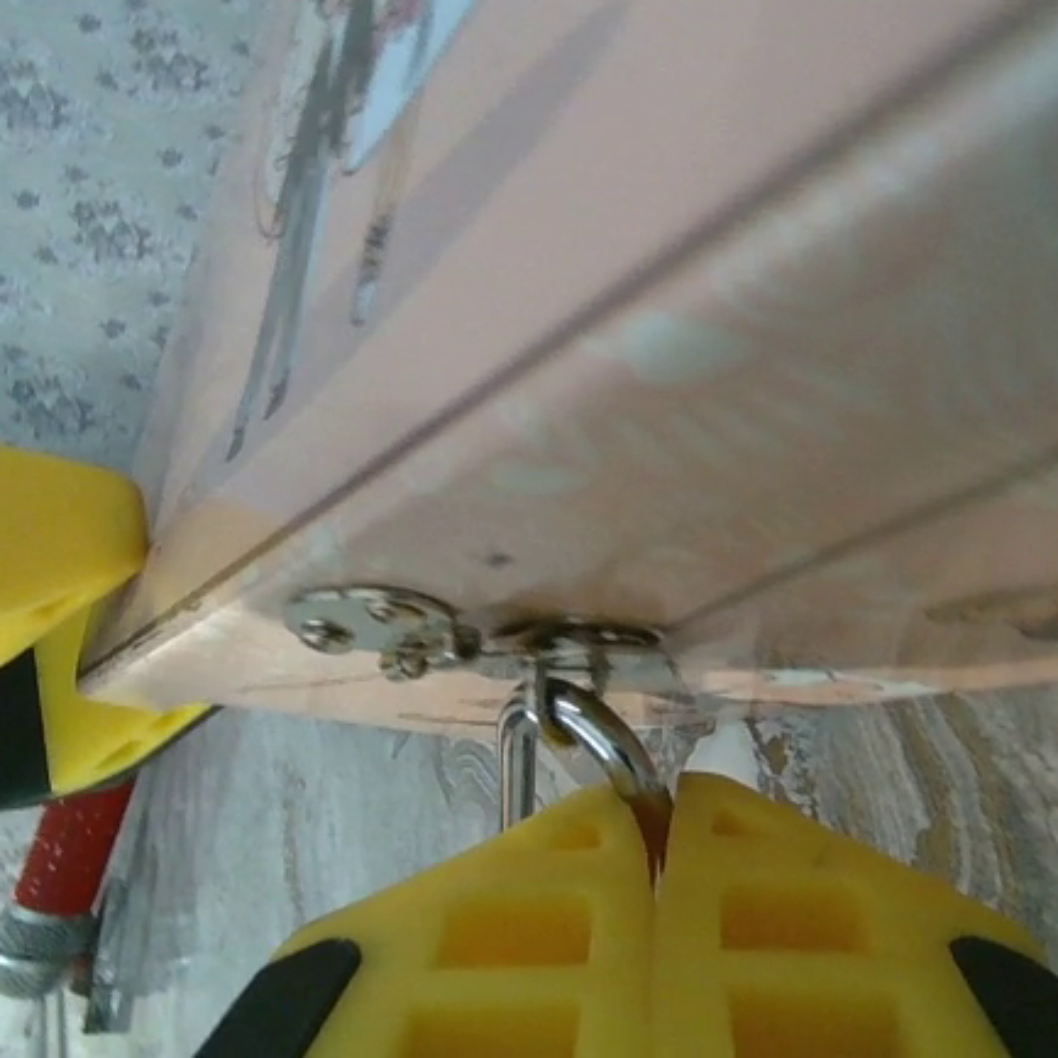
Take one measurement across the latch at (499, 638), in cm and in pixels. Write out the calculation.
Physical span ~ 3.7 cm
Endpoints: (288, 628), (664, 646)
Span in the image = sqrt((664 - 288)**2 + (646 - 628)**2) = 376 px
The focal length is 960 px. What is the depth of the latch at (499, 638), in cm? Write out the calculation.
Distance from the camera = focal length * physical span / span in the image = 960 * 3.7 / 376 = 9.4 cm
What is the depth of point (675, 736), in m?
0.162
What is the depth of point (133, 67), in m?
0.594
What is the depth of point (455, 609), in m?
0.088
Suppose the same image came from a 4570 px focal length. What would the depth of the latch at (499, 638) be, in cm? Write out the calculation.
Distance from the camera = focal length * physical span / span in the image = 4570 * 3.7 / 376 = 45.0 cm
